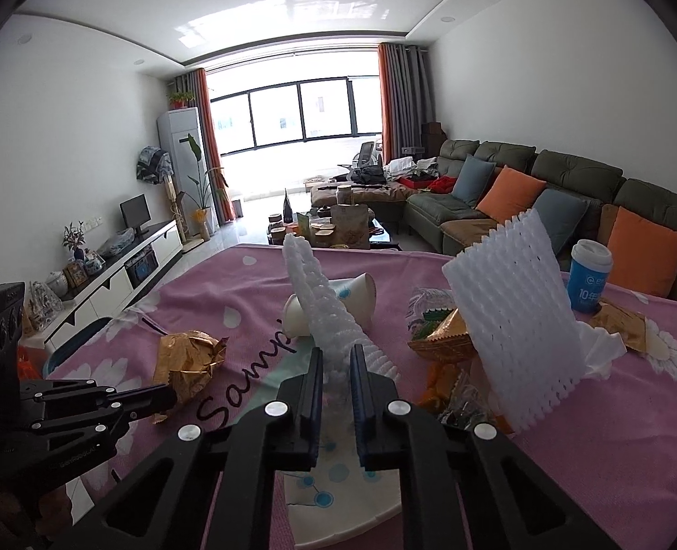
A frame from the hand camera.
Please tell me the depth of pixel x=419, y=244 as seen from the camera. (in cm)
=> ~215.9 cm
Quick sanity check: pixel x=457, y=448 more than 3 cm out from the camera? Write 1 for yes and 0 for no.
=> 1
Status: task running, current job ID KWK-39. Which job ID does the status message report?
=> KWK-39
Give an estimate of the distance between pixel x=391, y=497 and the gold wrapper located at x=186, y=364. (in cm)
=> ~17.9 cm
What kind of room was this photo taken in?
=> It was taken in a living room.
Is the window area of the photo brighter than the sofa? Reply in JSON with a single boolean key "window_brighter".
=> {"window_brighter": true}
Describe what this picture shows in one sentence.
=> Black gripper jaws are in front of white foam netting, crumpled wrappers and paper cups, with a living room behind.
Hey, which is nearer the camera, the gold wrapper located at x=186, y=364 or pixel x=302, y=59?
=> The gold wrapper located at x=186, y=364
